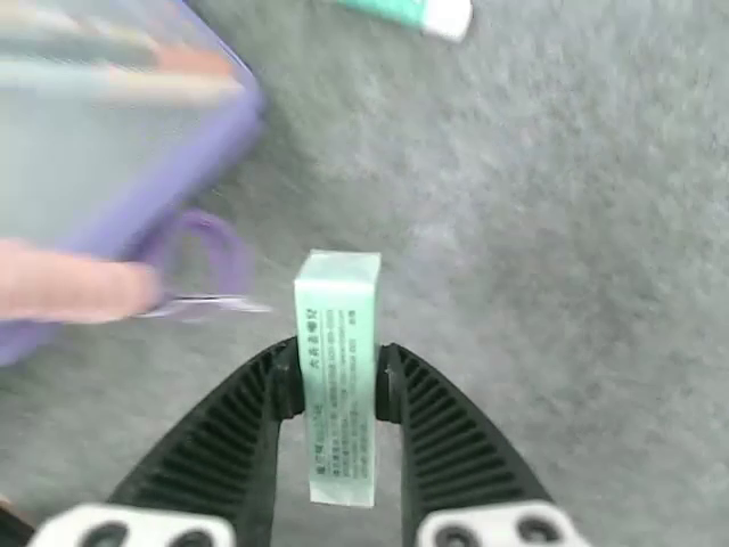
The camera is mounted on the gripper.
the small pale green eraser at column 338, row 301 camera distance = 10 cm.
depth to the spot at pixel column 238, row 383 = 11 cm.
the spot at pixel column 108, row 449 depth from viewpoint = 27 cm.
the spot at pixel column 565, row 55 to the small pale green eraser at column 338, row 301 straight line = 25 cm.
